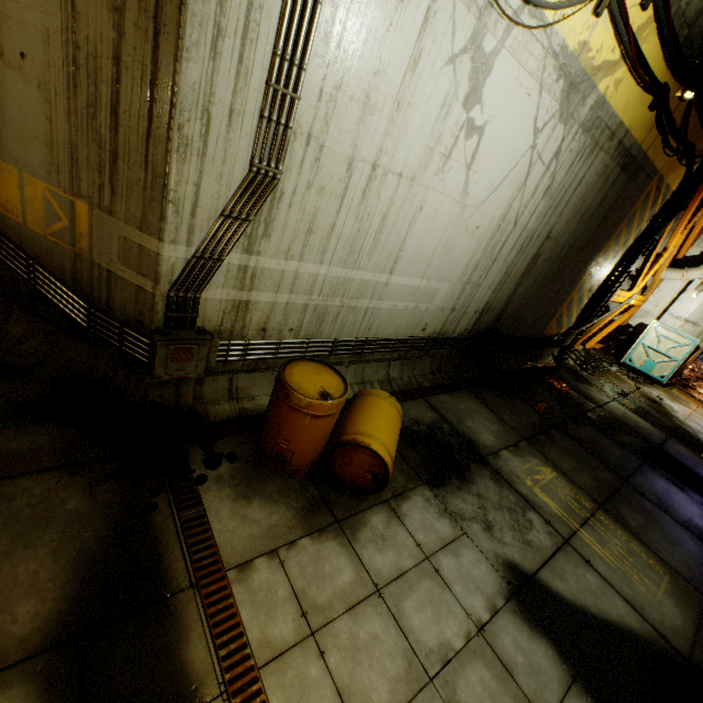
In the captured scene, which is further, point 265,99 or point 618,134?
point 618,134

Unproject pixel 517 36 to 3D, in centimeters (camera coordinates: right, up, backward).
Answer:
(189, 358, -400)

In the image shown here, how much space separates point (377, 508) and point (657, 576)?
13.8 feet

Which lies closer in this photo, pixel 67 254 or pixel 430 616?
pixel 430 616

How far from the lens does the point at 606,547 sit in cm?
502

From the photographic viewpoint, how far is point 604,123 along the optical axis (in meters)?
5.84

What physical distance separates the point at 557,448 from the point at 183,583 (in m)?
6.71

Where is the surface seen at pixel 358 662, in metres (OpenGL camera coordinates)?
(0.06, -2.52, -2.85)

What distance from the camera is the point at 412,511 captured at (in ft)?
14.2

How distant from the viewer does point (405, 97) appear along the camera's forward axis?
3693mm

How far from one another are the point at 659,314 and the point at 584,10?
14122mm

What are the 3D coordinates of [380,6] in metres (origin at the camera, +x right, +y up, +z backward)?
(0.25, 3.03, -3.08)

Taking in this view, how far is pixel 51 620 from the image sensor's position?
2428 mm

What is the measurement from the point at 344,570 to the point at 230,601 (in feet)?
3.54

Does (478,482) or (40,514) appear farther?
(478,482)

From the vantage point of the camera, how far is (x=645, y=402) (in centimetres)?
1134

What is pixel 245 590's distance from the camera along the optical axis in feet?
9.80

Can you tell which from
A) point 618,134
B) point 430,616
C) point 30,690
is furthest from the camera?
point 618,134

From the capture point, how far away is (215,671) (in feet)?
8.23

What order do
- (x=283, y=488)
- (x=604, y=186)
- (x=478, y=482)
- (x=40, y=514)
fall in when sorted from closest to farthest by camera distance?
(x=40, y=514), (x=283, y=488), (x=478, y=482), (x=604, y=186)

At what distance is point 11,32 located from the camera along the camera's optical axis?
2943 mm

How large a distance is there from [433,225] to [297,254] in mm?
2152

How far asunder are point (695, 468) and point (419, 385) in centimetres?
738
